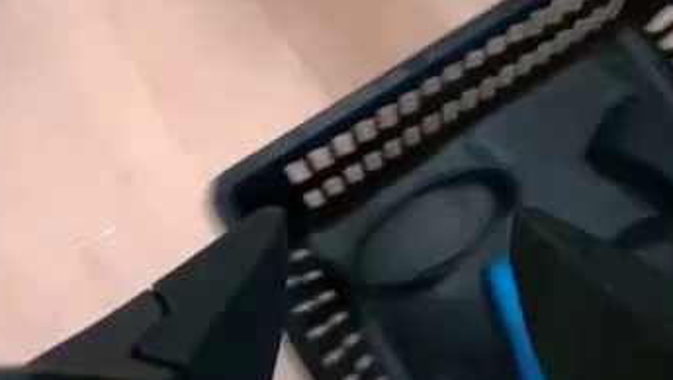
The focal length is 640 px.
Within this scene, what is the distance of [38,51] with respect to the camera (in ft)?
0.718

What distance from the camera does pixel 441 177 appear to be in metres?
0.202

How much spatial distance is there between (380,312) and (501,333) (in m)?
0.037

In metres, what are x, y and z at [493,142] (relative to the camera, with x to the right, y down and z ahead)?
(0.051, -0.016, 0.204)

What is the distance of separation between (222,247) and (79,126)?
14.6 cm

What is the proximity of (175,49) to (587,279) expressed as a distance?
0.563ft

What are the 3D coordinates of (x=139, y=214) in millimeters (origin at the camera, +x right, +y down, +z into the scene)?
(-63, 7, 208)

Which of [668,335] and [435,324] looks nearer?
[668,335]

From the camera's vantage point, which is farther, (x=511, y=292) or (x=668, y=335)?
(x=511, y=292)

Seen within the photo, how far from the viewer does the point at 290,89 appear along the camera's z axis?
0.212 meters

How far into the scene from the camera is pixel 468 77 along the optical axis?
17.3 centimetres

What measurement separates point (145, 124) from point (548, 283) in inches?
6.15

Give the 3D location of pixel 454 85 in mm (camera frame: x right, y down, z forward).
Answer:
(33, -29, 173)

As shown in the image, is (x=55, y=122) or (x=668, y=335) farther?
(x=55, y=122)

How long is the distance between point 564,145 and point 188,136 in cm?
12.2

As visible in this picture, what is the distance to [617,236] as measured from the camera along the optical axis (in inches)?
7.75

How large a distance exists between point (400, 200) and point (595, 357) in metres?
0.123

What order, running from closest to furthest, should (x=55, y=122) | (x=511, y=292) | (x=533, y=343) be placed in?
(x=533, y=343), (x=511, y=292), (x=55, y=122)

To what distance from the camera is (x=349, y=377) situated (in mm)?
157

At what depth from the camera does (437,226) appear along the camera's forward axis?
0.201 meters

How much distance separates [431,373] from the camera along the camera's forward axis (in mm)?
194

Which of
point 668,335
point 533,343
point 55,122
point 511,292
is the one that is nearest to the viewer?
point 668,335

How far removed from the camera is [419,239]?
0.657 feet
